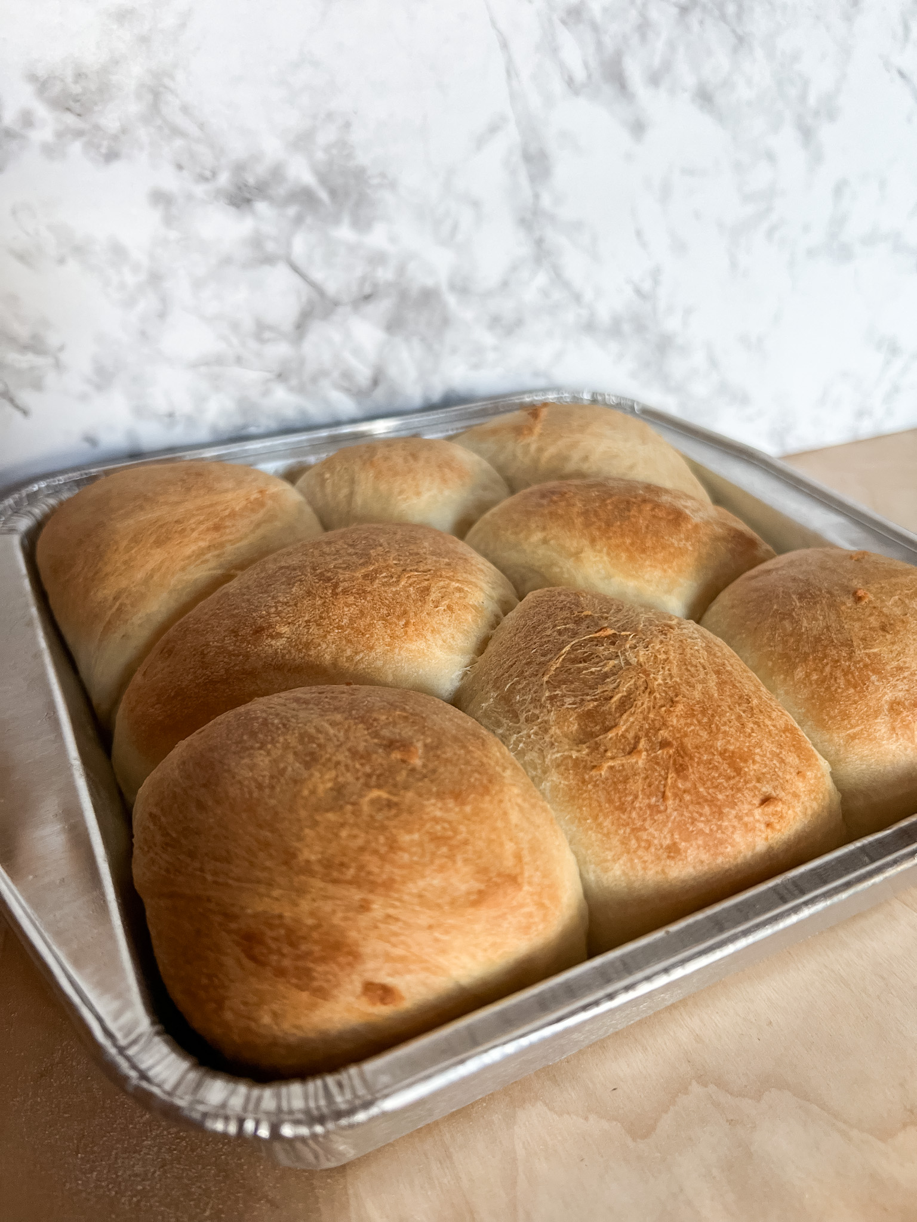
The true width of the bread roll near (346, 874) is 3.1 inches.
